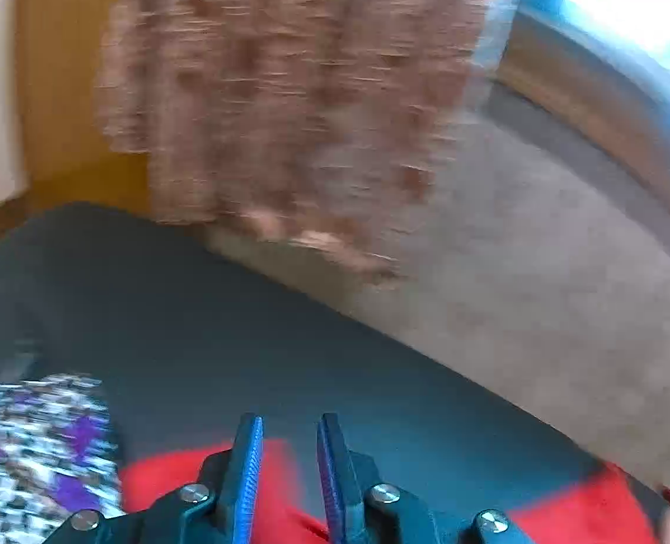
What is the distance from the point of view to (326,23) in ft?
0.950

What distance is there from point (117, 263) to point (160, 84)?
8.62 inches

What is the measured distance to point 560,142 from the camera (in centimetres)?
39.5

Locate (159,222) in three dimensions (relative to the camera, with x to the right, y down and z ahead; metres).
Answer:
(-0.238, -0.074, 0.457)

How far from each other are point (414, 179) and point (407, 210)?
3.7 centimetres

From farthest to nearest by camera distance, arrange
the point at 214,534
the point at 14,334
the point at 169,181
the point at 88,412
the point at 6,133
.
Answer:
1. the point at 6,133
2. the point at 169,181
3. the point at 14,334
4. the point at 88,412
5. the point at 214,534

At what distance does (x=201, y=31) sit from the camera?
0.996ft

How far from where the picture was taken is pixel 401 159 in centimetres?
34.8

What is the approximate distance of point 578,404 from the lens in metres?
0.564

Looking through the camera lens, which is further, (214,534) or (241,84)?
(241,84)

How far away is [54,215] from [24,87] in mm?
826

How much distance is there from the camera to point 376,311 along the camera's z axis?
66.7 centimetres

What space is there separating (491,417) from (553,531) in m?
0.156

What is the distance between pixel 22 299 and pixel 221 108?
12.17 inches

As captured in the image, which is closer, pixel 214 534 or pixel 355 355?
pixel 214 534

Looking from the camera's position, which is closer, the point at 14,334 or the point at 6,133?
the point at 14,334

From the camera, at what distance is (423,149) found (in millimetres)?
332

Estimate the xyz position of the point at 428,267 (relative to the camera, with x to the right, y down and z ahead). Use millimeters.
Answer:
(151, -9, 578)

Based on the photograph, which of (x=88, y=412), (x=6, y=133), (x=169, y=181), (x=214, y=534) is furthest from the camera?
(x=6, y=133)

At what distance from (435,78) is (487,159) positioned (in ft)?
0.660

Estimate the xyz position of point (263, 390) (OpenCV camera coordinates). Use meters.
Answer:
(-0.063, 0.106, 0.309)

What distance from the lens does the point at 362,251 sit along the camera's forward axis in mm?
428

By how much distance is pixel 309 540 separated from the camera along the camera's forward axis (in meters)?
0.213
